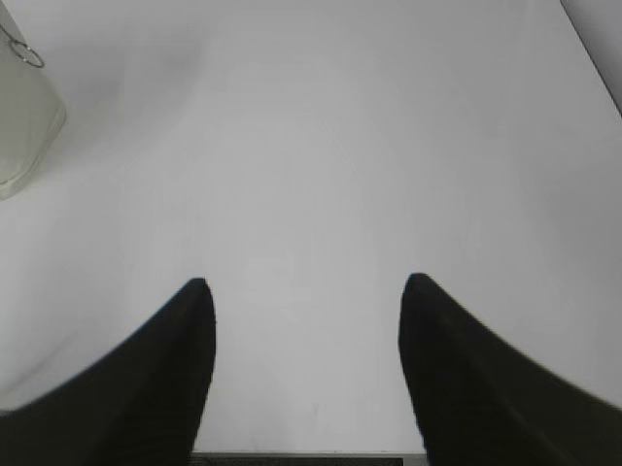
The bag at pixel <33, 112>: how far in front of the fingers, along the direction the hand points?
=> Around 306 mm forward.
From the wrist camera, does the bag at pixel <33, 112> show up left or right of the gripper?
=> Confirmed: left.
